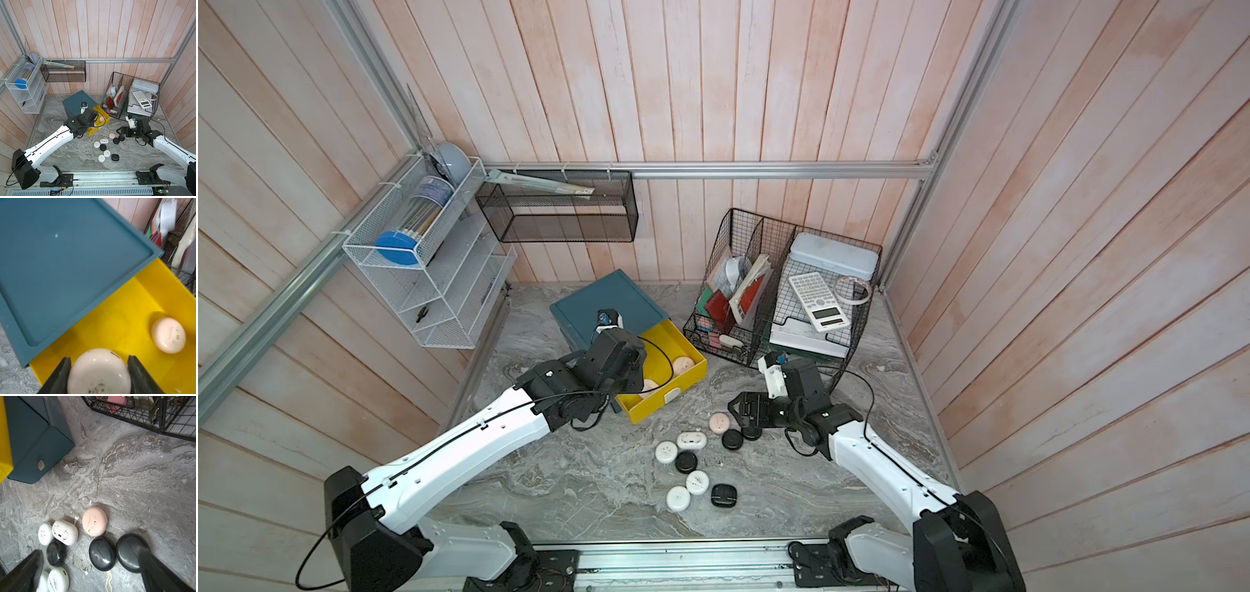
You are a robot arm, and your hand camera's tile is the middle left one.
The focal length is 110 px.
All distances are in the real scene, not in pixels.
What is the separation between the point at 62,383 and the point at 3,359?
0.314 meters

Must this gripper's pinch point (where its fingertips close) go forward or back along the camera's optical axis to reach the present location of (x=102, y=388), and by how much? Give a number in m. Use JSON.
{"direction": "back", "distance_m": 0.026}

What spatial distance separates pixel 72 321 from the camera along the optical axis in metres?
0.098

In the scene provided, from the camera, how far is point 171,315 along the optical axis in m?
0.175

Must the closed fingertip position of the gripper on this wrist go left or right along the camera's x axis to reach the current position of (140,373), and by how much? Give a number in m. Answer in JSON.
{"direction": "right", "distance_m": 0.026}

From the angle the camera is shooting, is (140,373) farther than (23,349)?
No

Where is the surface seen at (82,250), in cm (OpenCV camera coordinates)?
(-1.9, -5.1, 13.3)

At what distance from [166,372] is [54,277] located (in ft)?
0.638

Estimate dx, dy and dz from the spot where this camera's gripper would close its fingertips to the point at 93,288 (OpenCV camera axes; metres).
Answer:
(-0.006, -0.060, 0.022)

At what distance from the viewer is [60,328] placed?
0.095m

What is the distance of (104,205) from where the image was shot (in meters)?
0.162

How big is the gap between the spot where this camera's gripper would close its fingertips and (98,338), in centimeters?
6.9

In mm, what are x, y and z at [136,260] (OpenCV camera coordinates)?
(47, -40, 133)

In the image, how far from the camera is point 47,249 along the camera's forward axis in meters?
0.131

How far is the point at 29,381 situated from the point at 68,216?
1.119 feet

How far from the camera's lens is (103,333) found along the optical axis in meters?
0.165

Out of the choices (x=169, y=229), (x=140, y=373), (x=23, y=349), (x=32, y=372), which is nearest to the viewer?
(x=140, y=373)

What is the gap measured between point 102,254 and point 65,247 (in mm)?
45

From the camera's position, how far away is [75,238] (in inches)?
5.50

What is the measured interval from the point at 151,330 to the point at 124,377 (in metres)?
0.119

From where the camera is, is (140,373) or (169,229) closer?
(140,373)

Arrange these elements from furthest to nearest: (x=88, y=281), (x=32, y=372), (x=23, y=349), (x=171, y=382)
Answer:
(x=32, y=372) > (x=171, y=382) > (x=88, y=281) > (x=23, y=349)

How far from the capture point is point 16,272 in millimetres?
117

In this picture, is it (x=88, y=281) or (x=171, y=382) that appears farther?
(x=171, y=382)

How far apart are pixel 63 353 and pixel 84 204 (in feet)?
0.662

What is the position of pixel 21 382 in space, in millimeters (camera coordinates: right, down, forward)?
(-185, 196, 262)

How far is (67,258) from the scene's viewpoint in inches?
5.04
